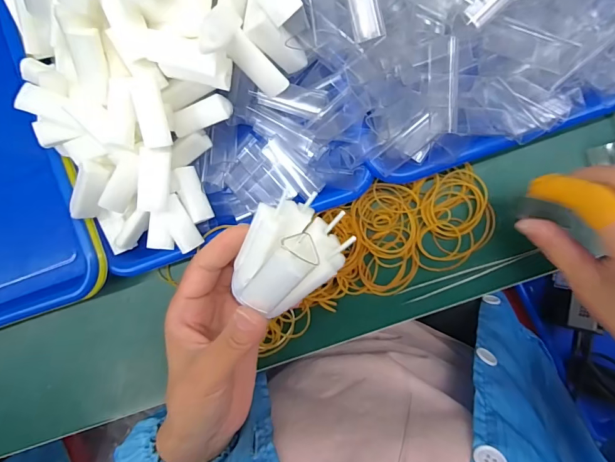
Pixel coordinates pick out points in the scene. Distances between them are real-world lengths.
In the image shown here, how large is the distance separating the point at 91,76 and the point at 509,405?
0.393 m

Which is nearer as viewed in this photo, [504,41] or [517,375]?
[504,41]

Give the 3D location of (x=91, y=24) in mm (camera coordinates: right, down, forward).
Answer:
(-136, -130, 241)

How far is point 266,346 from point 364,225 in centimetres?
13.6

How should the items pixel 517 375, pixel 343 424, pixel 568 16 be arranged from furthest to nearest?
pixel 517 375 → pixel 343 424 → pixel 568 16

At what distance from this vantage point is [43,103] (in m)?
0.277

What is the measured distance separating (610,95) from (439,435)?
26.4 centimetres

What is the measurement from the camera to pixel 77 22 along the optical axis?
238mm

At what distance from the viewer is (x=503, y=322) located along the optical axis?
0.440m

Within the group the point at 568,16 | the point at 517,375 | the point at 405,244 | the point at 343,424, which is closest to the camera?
the point at 568,16

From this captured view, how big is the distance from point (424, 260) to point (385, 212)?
0.053 metres

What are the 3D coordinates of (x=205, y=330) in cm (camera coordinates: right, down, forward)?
(-6.8, 6.6, 25.3)

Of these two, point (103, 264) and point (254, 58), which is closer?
point (254, 58)

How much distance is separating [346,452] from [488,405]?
0.118m

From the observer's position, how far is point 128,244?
31.4 cm

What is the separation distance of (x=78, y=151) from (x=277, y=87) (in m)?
0.159

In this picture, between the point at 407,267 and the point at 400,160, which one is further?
the point at 407,267

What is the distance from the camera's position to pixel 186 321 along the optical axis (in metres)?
0.244

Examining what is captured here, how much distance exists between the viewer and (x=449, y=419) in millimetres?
284

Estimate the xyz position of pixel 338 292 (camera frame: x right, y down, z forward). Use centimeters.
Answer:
(2.6, 5.1, 31.8)

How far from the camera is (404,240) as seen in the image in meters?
0.319

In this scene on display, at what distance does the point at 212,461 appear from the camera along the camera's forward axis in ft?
0.920

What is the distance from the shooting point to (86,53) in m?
0.249
